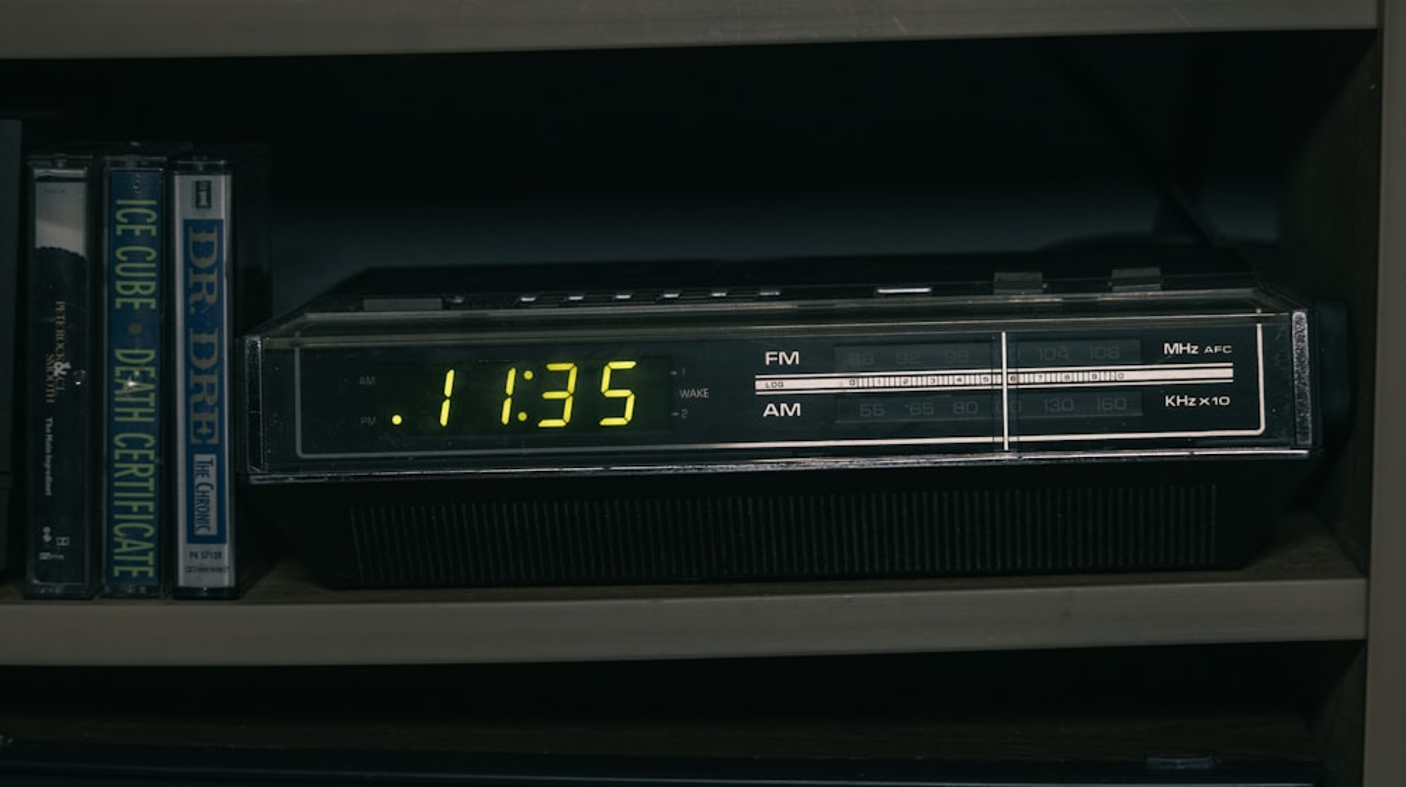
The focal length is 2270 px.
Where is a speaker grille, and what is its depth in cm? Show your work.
Position in the image: (786, 533)
Endpoints: (357, 547), (1215, 526)
Size in pixels = sqrt((1215 - 357)^2 + (547 - 526)^2) = 858 px
Actual size: about 21.4 cm
Depth = focal length * actual size / size in pixels = 2270 * 21.4 / 858 = 56.6 cm
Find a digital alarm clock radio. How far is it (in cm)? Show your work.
Position in the image: (776, 419)
Endpoints: (253, 427), (1316, 411)
Size in pixels = sqrt((1316 - 253)^2 + (427 - 411)^2) = 1063 px
Actual size: about 25.9 cm
Depth = focal length * actual size / size in pixels = 2270 * 25.9 / 1063 = 55.3 cm
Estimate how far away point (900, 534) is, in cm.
56.5
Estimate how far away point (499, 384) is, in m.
0.555
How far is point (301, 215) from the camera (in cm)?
72.4
